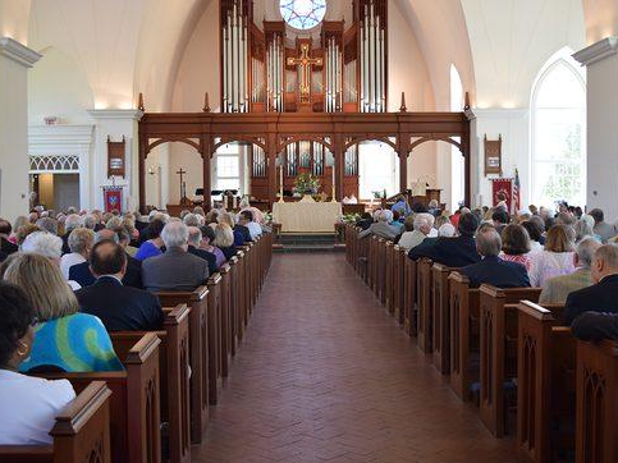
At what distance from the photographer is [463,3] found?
761 inches

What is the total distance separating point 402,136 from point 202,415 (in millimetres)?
16551

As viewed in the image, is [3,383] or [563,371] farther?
[563,371]

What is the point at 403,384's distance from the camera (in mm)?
6177

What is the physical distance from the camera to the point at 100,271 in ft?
13.9

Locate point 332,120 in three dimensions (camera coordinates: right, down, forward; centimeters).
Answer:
(61, -291, 2096)

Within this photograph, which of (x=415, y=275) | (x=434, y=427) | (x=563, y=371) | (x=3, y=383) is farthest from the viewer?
(x=415, y=275)

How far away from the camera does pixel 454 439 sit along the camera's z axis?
481cm

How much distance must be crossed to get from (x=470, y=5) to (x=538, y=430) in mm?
16923

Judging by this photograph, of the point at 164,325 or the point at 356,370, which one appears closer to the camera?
the point at 164,325

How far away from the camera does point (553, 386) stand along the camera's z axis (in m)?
4.13

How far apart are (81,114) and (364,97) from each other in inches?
324

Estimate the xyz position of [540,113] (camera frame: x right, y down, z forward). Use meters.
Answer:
(6.09, -3.11, 20.84)

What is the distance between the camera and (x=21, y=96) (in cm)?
1367

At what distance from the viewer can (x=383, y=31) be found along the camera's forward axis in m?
24.3

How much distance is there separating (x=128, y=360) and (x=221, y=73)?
70.3ft

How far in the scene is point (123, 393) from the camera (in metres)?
3.20

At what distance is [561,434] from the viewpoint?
4.15m

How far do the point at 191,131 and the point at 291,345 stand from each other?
13866mm

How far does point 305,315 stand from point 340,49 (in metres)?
16.9

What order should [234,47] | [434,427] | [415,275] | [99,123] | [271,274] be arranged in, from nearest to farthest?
1. [434,427]
2. [415,275]
3. [271,274]
4. [99,123]
5. [234,47]

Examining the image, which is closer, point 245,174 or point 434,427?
point 434,427

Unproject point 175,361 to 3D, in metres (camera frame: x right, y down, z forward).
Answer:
(-0.68, 0.67, 4.11)
